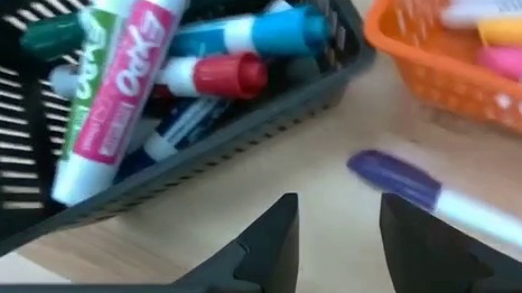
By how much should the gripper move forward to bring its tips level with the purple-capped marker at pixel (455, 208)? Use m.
approx. 0.025 m
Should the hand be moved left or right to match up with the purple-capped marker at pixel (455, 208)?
right
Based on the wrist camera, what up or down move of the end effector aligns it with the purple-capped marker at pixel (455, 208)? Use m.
down: 0.016 m
